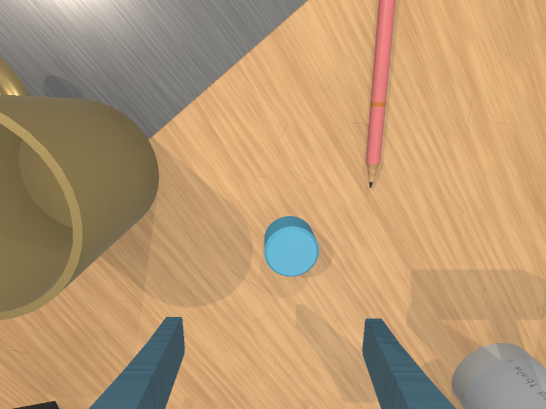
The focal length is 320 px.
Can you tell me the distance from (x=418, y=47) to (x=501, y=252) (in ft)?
0.45

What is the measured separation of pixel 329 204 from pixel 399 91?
72mm

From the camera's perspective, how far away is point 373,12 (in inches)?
6.41

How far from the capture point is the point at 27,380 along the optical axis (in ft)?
0.71

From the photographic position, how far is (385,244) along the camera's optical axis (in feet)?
0.65

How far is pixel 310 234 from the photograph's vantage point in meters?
0.17

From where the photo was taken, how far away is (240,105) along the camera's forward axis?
0.17 meters

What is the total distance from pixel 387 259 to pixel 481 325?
87 millimetres

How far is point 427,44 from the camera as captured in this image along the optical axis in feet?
0.55

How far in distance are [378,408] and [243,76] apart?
24.6cm

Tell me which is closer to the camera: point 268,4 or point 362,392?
point 268,4

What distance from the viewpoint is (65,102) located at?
136mm

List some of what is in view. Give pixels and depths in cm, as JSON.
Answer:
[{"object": "mug", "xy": [30, 198], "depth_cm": 17.7}, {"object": "cylinder", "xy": [290, 246], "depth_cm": 17.5}, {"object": "pen", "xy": [380, 72], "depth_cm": 16.3}]

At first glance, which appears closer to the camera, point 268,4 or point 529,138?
point 268,4

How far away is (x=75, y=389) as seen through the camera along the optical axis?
221mm

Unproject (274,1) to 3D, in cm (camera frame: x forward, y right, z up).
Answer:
(15.9, 0.1, 10.0)

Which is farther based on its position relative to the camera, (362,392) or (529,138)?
(362,392)

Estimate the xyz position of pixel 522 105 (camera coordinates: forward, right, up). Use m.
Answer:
(0.179, 0.138, 0.055)
